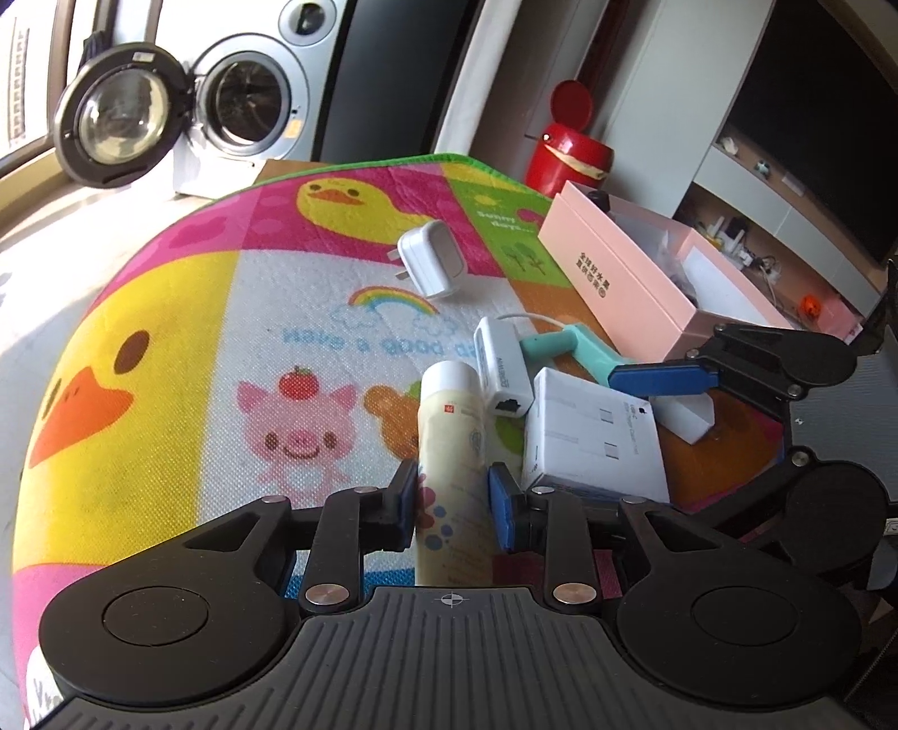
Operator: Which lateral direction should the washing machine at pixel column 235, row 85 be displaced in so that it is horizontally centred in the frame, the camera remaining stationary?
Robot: right
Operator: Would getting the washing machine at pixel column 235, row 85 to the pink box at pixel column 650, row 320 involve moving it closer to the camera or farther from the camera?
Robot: closer
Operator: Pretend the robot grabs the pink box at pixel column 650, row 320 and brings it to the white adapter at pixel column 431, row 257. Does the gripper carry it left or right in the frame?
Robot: left
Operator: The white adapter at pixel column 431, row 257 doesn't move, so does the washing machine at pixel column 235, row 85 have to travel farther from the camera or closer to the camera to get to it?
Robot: closer
